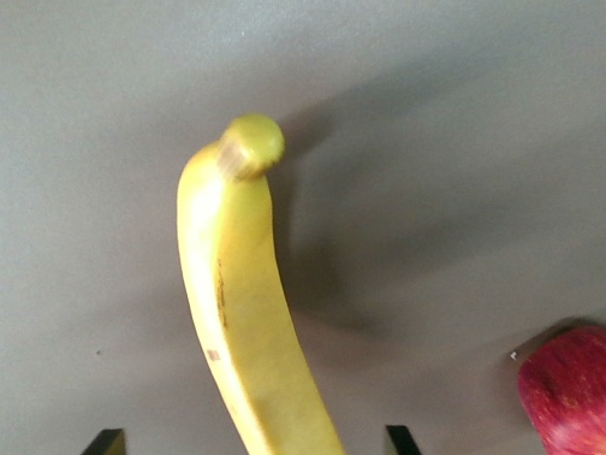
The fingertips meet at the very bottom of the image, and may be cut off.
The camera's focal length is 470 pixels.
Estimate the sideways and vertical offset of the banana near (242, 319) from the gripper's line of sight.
left: 0.006 meters and up: 0.042 meters
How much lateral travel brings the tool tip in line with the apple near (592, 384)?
right: 0.137 meters
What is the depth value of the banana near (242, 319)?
about 0.165 meters
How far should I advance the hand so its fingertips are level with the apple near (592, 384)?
about 0.029 meters
